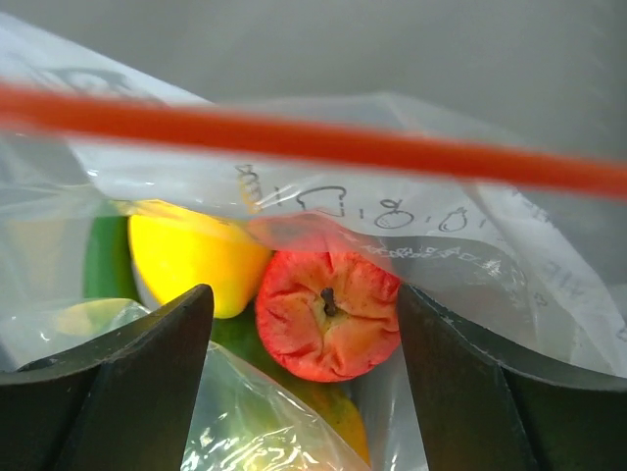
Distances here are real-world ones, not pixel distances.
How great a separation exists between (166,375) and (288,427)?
79 millimetres

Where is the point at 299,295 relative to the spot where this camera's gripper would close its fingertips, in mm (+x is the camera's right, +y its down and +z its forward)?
(-2, 3, 5)

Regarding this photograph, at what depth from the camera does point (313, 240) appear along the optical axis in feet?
0.529

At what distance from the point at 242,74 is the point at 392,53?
0.290 ft

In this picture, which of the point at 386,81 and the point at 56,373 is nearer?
the point at 56,373

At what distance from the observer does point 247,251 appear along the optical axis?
17.1 cm

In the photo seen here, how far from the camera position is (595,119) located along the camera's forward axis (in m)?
0.195

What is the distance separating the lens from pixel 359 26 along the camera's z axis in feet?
0.715

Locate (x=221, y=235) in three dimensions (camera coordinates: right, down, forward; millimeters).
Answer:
(-40, -1, 170)

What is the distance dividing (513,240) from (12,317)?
31.4 cm

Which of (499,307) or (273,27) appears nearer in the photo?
(499,307)

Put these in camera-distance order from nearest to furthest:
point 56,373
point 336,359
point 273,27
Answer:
point 56,373 → point 336,359 → point 273,27

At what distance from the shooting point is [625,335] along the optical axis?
187 mm

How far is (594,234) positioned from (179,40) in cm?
26.1

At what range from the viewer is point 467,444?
0.083 metres

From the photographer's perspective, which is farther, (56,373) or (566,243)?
(566,243)

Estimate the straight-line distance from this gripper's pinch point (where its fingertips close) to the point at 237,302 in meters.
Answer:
0.040

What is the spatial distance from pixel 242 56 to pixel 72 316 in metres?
0.191

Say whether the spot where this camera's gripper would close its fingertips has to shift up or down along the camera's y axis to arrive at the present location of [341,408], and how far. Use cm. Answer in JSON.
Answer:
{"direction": "down", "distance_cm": 6.2}

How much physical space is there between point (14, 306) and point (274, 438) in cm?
21.0

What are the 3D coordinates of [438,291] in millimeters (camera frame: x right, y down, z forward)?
(67, 28, 205)

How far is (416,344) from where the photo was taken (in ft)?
0.397

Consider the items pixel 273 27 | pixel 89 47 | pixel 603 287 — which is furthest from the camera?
pixel 89 47

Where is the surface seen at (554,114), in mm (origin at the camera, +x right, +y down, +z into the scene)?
(126, -65, 199)

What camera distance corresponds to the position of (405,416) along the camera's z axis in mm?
207

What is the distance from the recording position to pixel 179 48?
237 mm

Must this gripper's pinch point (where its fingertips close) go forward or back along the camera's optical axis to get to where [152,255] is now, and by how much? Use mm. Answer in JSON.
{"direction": "forward", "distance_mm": 25}
